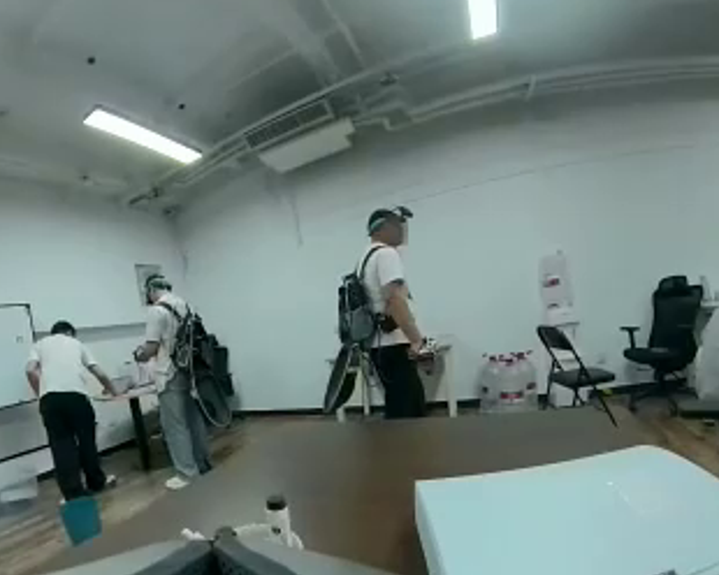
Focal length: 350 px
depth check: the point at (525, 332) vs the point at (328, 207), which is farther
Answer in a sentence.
Of the point at (525, 332) and the point at (328, 207), the camera is farther from the point at (328, 207).
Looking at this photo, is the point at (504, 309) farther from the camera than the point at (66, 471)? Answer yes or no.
Yes.
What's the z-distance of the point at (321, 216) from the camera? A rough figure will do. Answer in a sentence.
Relative to the camera, the point at (321, 216) sits at a depth of 4.0 metres.
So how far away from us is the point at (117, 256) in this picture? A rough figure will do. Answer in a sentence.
Measured from the camera, the point at (117, 256) is 3.4 metres away.
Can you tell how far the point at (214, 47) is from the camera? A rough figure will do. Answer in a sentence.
From where the picture was taken, the point at (214, 47) is about 2.6 metres away.
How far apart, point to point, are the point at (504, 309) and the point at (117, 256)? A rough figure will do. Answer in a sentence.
The real-world distance between the point at (504, 309) and the point at (117, 256) is approximately 4.1 metres.
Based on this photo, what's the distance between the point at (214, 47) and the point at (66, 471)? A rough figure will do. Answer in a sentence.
In the real scene, the point at (214, 47) and the point at (66, 471) are separated by 3.6 metres, point to point.
